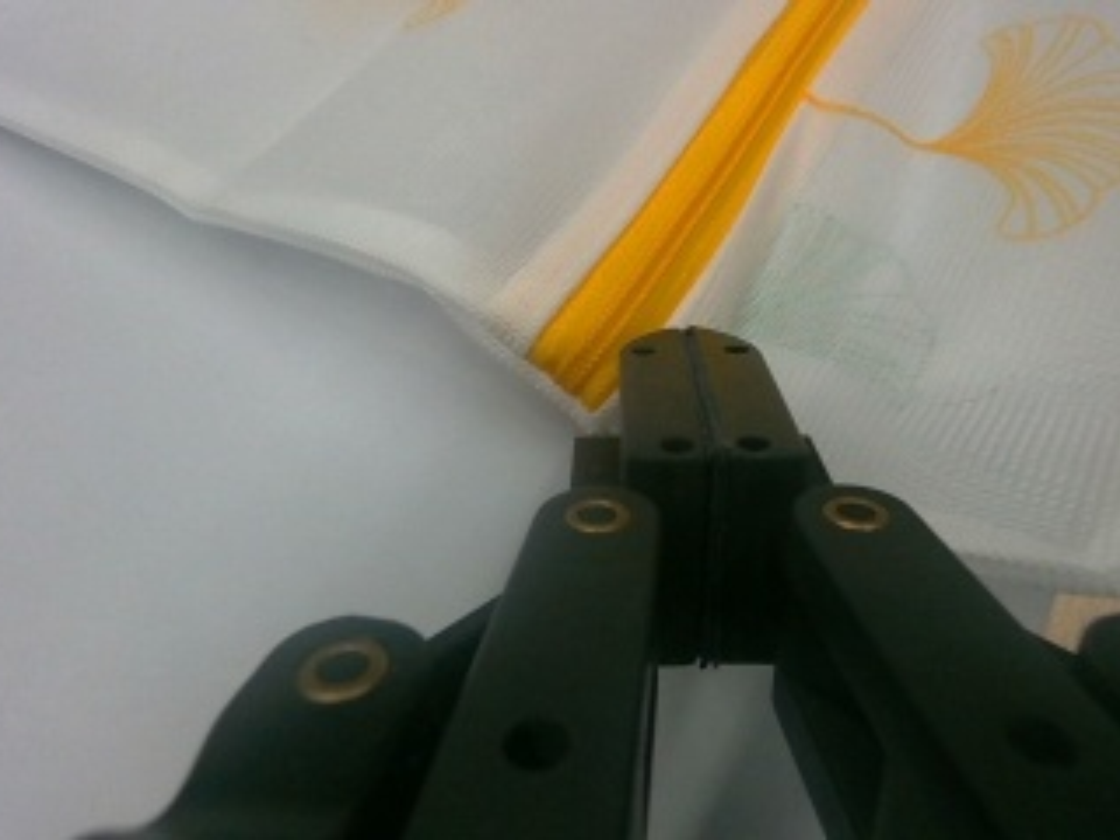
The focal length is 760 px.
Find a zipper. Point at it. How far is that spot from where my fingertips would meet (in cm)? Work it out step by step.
Where the fingertips would meet: at (702, 463), depth ≈ 11.2 cm
Zipper: at (715, 173), depth ≈ 12.7 cm
Forward = object depth - fingertip depth = 12.7 - 11.2 = 1.5 cm
Right of the fingertips ≈ 0.4 cm
Down from the fingertips ≈ -4.8 cm
Total distance = √(forward² + right² + down²) = √(1.5² + 0.4² + (-4.8)²) = 5.0 cm
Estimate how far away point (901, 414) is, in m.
0.103
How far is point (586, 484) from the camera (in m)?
0.086
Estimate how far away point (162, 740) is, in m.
0.095
